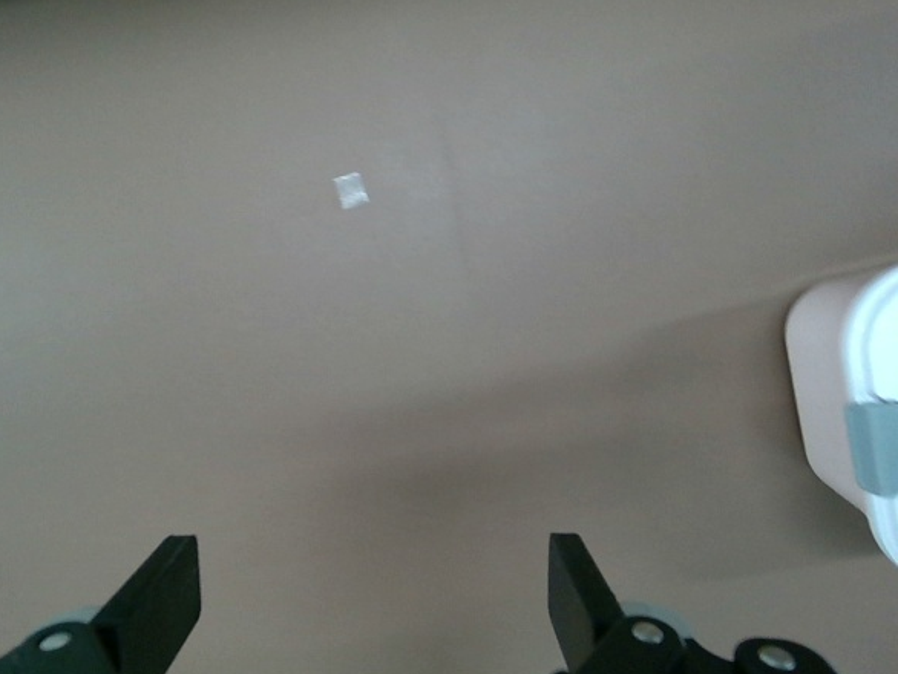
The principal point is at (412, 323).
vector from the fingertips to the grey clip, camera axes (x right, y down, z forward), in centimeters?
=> (32.3, 0.6, 23.5)
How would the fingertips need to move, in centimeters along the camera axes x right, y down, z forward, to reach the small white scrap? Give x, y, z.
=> (-4.7, -18.7, 39.2)
